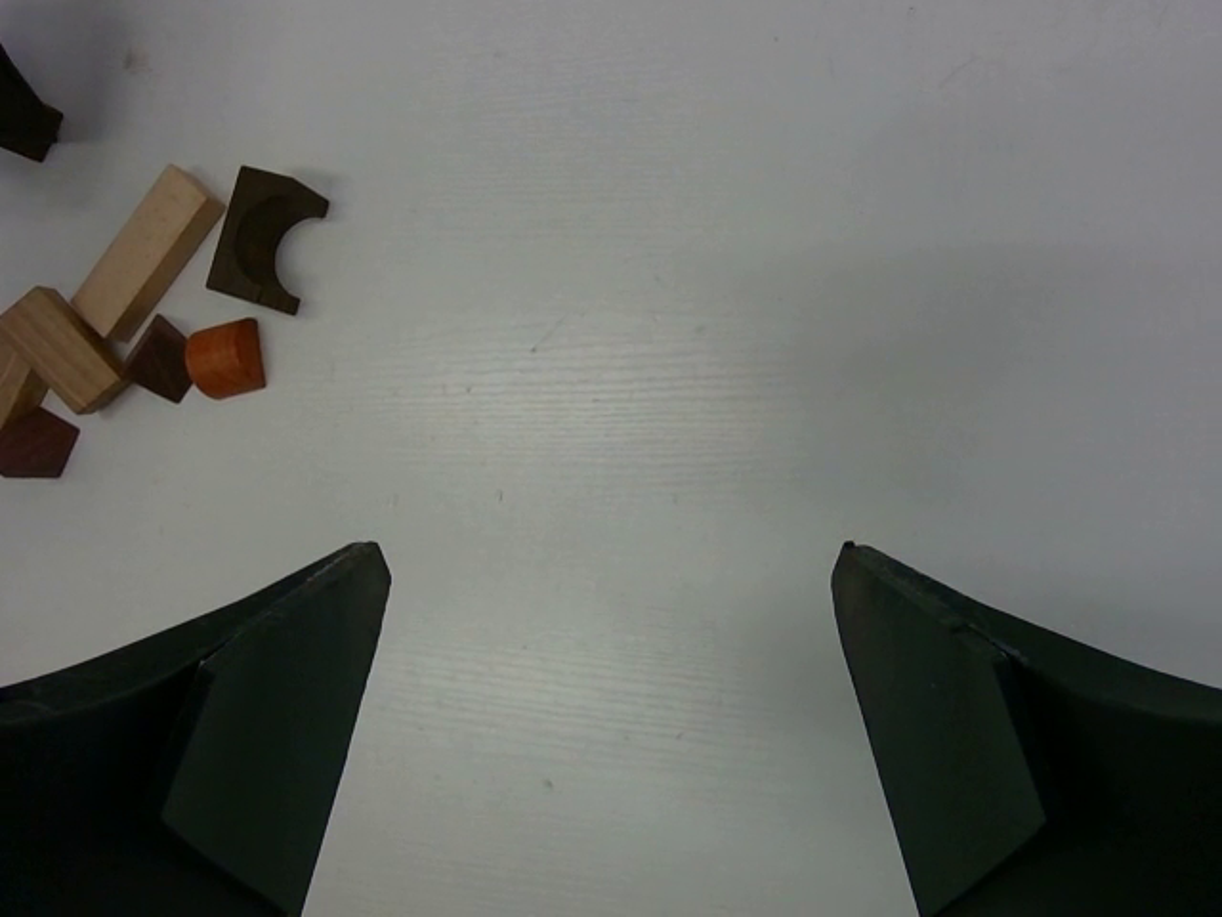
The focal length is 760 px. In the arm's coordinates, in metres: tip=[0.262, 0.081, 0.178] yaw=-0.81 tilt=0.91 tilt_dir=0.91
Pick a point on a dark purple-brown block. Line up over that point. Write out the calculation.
Dark purple-brown block: at (35, 444)
Where the gripper would land: (691, 522)
Offset right in the image ≈ -0.336 m
Offset up in the image ≈ 0.039 m
Image right, in the arm's axes = (cos(yaw), sin(yaw)) = (cos(-0.81), sin(-0.81)) = (0.689, -0.724)
Image up, in the arm's axes = (-sin(yaw), cos(yaw)) = (0.724, 0.689)
Move = offset right * image right + offset up * image up = -0.336 * (0.689, -0.724) + 0.039 * (0.724, 0.689) = (-0.203, 0.270) m
Goal = tip + move = (0.262, 0.081) + (-0.203, 0.270) = (0.059, 0.351) m
Length of the move = sqrt((-0.203)^2 + 0.270^2) = 0.338 m
Lined up already (within 0.02 m)? 0.338 >= 0.02, so no
